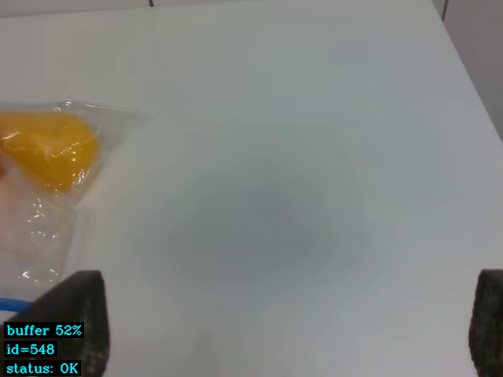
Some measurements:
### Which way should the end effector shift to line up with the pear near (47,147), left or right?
Left.

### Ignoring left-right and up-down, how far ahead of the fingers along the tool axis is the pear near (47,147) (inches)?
14.0 in.

